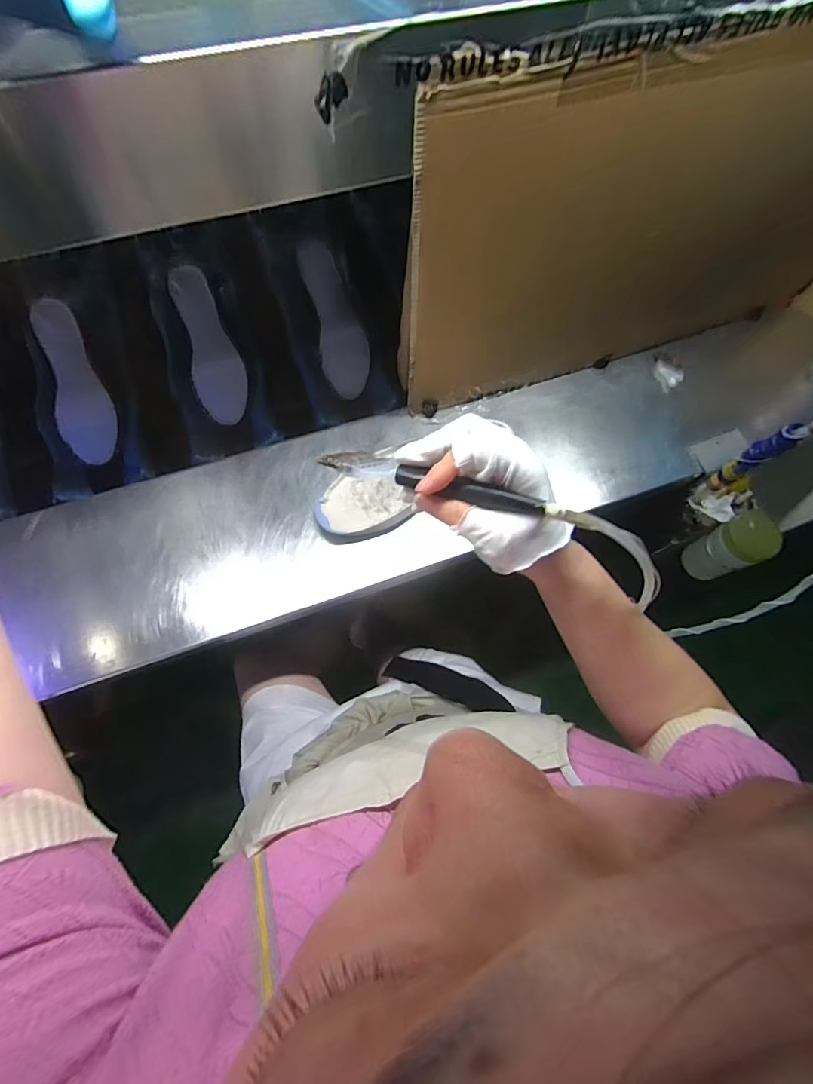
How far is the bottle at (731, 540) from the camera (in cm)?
74.0
